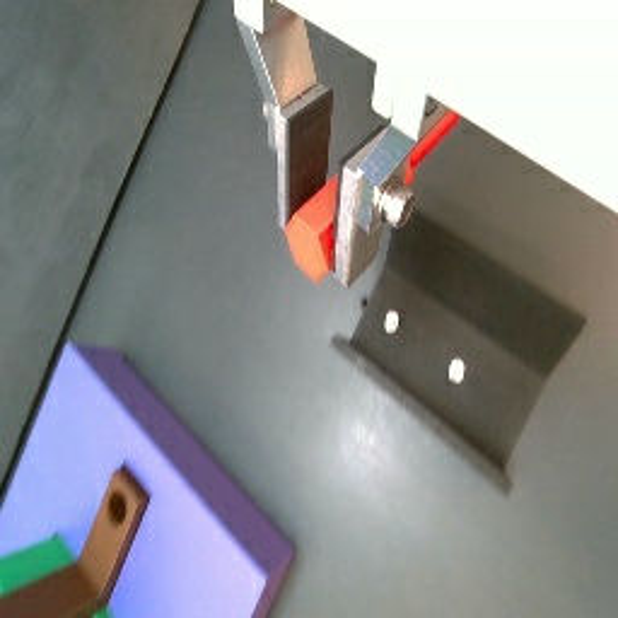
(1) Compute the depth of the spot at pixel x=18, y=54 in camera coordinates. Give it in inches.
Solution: 13.3 inches
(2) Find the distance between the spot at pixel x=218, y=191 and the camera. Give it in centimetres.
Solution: 35.4 centimetres
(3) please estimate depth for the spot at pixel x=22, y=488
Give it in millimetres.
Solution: 327 millimetres
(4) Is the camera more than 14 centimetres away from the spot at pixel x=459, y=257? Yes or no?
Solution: yes
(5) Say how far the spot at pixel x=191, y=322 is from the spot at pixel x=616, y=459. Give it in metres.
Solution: 0.322 metres
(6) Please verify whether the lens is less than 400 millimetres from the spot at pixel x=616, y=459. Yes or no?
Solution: yes
